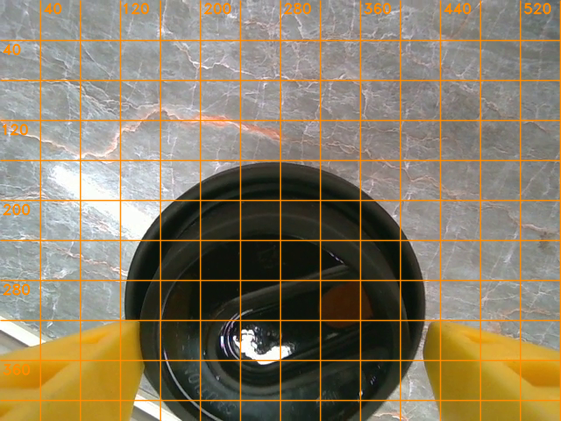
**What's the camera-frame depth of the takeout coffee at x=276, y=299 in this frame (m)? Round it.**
approx. 0.09 m

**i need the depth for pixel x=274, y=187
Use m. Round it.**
approx. 0.10 m

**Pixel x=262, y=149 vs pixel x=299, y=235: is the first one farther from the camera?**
yes

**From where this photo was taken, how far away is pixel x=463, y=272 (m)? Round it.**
approx. 0.22 m

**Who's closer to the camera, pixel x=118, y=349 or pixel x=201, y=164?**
pixel x=118, y=349

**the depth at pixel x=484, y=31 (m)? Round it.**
approx. 0.19 m

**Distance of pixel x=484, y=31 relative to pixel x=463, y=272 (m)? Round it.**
approx. 0.14 m

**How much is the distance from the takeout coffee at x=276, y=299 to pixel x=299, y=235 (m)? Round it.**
approx. 0.02 m

